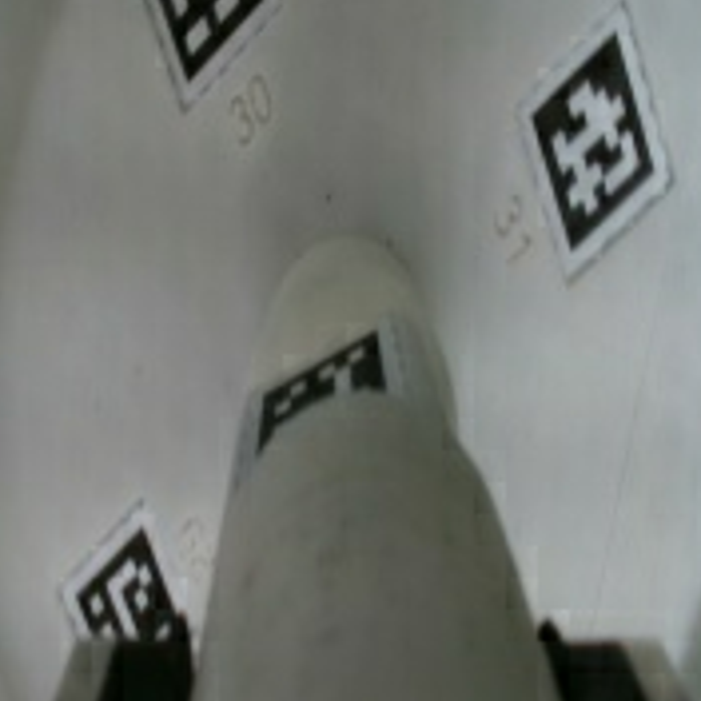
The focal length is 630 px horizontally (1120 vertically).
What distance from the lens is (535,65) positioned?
0.151 metres

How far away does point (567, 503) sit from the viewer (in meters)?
0.163

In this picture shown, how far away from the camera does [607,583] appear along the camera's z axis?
16.6cm

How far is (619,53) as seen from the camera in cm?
15.1

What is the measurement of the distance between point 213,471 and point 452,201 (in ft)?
0.234

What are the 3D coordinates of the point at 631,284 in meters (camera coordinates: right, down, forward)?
(0.068, -0.009, 0.157)

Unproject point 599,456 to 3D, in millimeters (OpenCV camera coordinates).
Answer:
(62, 15, 162)

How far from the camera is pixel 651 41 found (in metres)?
0.151

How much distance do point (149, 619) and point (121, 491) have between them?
21 millimetres

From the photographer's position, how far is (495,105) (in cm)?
15.2

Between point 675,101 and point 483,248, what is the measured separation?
4.8cm

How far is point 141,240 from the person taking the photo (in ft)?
0.505

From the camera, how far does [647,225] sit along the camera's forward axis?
0.510ft

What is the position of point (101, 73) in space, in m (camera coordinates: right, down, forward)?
(-0.060, -0.038, 0.150)

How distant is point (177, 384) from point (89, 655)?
0.077 m

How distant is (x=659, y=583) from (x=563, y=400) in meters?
0.037

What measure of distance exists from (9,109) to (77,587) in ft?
0.230

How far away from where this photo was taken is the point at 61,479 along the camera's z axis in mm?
160
